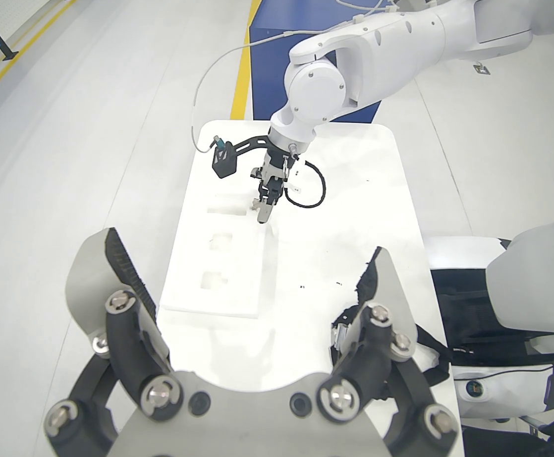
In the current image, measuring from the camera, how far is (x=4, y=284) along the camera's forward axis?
1044 mm

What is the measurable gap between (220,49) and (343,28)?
2.24m

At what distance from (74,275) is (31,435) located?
146.9 cm

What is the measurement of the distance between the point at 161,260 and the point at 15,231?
38.29 inches

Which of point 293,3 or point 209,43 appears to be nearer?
point 293,3

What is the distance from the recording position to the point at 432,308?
0.51 meters

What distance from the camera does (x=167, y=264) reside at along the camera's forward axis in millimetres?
1152

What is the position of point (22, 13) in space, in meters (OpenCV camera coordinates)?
(-2.857, -2.468, 2.120)

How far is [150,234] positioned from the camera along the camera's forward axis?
122.1cm

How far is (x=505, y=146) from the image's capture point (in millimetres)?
1653

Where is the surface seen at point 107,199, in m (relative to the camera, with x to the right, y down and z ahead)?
(-1.002, -0.172, 1.303)

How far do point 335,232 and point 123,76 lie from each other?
7.535 feet

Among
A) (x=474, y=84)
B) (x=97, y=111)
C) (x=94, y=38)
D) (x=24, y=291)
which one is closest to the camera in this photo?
(x=24, y=291)

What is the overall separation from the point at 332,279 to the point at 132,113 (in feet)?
6.19

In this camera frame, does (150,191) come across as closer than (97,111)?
Yes

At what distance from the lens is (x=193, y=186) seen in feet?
1.94

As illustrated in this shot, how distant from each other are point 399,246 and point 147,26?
123.25 inches

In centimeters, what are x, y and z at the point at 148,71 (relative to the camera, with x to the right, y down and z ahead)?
(-107.5, -132.6, 188.5)

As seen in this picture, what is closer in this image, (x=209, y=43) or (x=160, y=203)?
(x=160, y=203)

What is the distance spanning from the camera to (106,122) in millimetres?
1598

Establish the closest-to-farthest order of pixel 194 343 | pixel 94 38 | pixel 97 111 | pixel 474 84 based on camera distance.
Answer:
1. pixel 194 343
2. pixel 97 111
3. pixel 474 84
4. pixel 94 38

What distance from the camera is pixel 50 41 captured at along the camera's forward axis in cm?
216.6

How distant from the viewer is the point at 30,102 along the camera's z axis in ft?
5.57
